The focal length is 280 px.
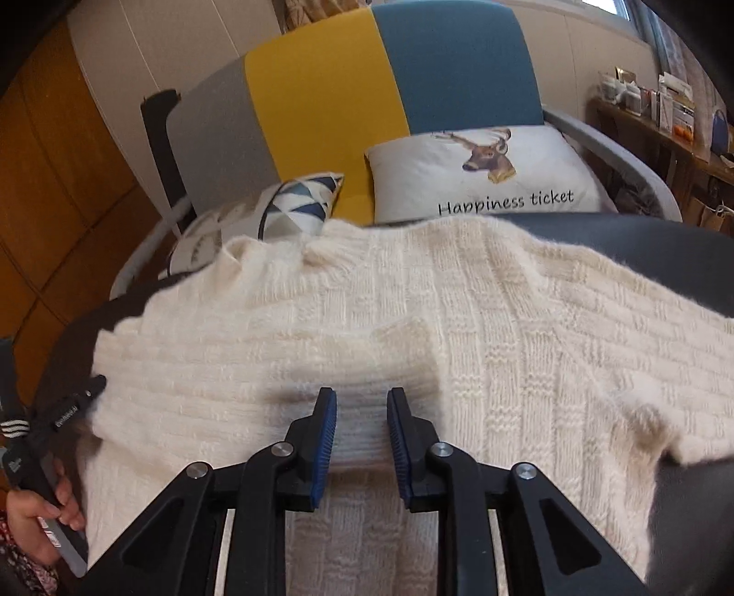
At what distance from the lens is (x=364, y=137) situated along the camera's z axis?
59.8cm

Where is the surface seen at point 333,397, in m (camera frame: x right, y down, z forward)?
(-0.012, 0.033, 0.116)

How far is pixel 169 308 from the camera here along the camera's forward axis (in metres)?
0.236

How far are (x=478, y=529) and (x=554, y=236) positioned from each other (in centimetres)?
22.9

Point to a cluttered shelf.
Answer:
(665, 119)

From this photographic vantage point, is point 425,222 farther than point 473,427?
Yes

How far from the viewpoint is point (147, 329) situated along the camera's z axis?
8.83 inches

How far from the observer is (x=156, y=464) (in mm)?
129

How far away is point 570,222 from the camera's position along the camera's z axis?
194mm

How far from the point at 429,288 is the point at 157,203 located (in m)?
1.564

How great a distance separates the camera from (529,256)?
0.154 m

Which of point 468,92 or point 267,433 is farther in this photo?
point 468,92

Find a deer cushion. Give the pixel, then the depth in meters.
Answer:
(482,174), 0.428 meters

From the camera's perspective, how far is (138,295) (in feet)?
1.220

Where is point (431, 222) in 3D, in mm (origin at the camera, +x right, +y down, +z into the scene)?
(52, -73, 195)

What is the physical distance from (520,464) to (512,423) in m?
0.048

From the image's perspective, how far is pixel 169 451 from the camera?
13.1 centimetres

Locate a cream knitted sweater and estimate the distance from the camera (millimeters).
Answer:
(505,321), 140 millimeters

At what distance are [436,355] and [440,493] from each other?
0.079m

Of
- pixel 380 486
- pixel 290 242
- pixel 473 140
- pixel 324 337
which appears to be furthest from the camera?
pixel 473 140
